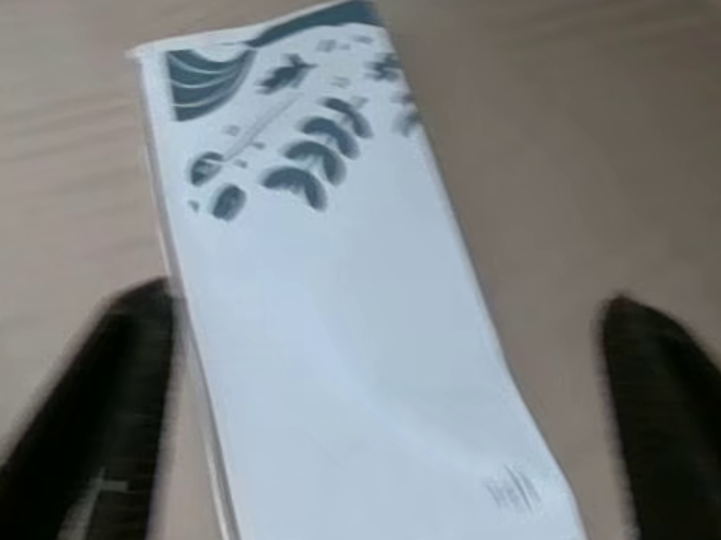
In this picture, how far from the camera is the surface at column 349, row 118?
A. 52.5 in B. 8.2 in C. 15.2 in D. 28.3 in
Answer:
C.
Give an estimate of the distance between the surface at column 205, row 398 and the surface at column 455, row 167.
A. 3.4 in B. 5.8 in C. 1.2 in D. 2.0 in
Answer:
B.
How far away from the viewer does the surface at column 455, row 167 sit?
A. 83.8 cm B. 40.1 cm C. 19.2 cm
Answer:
B.
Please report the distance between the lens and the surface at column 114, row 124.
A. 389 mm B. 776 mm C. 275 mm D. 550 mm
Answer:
A.
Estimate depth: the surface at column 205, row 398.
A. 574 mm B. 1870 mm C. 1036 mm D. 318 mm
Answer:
D.
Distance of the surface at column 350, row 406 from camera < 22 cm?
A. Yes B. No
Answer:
B.
